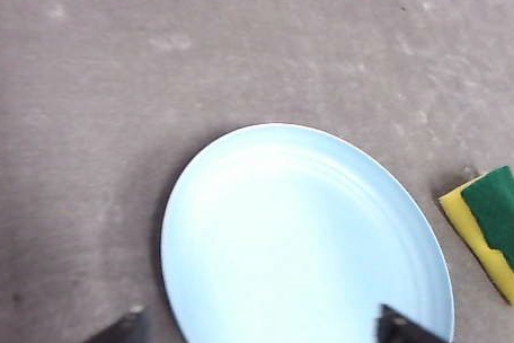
Which direction, left or right, aligns the end effector with the light-blue plate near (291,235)?
Right.
Still short of the light-blue plate after the jaws advance 10 centimeters straight ahead? Answer yes or no.
Yes.
